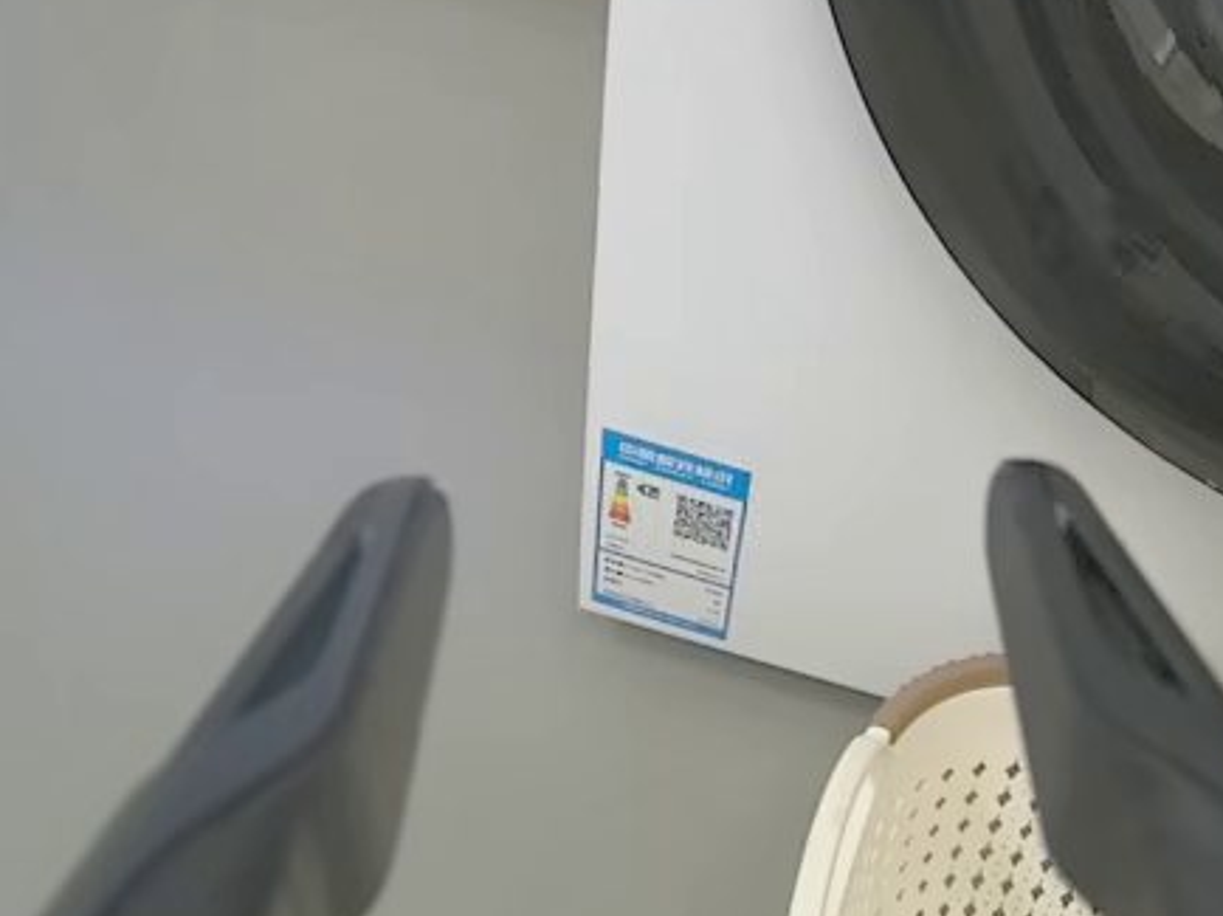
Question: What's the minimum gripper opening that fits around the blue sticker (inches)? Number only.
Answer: 2.2

